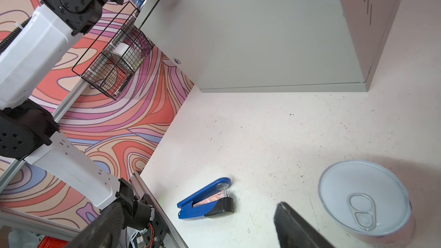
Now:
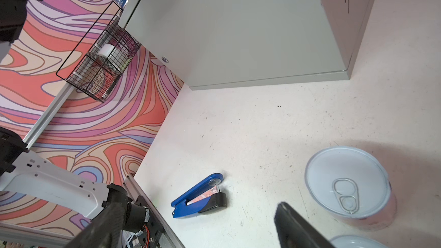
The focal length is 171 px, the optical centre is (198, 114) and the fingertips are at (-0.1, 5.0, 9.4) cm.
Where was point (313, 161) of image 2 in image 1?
[327, 173]
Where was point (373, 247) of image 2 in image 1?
out of view
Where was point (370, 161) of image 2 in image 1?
[389, 178]
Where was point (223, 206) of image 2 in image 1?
[230, 211]
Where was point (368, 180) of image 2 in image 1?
[386, 197]
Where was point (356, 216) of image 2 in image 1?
[373, 233]
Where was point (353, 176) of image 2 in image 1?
[370, 192]
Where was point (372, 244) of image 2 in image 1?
out of view
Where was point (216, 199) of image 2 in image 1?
[223, 204]
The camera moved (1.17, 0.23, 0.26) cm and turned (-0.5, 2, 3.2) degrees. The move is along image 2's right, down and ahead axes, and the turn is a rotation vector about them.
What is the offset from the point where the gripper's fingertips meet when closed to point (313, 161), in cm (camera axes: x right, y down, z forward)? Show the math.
In image 1: (327, 173)
Lens distortion: small
With the camera's turn undone = (327, 173) rotated by (0.5, -2, -3.2) degrees = (320, 163)
Parallax in x = 320 - 313 = 7 px, too small to triangulate
Depth: about 22.1 cm
Right of the camera: about 15.0 cm
Down from the camera: about 5.7 cm
From the fingertips = (right, down, depth) - fingertips = (15.0, 5.7, 22.1) - (-0.1, 5.0, 9.4) = (15.1, 0.7, 12.7) cm
Is that point where the fingertips would close? no
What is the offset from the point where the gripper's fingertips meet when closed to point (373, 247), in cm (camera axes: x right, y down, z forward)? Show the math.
In image 1: out of view, so can't triangulate
Depth: about 15.2 cm
Right of the camera: about 15.6 cm
Down from the camera: about 11.0 cm
From the fingertips = (right, down, depth) - fingertips = (15.6, 11.0, 15.2) - (-0.1, 5.0, 9.4) = (15.7, 6.0, 5.8) cm
Is that point where the fingertips would close? no
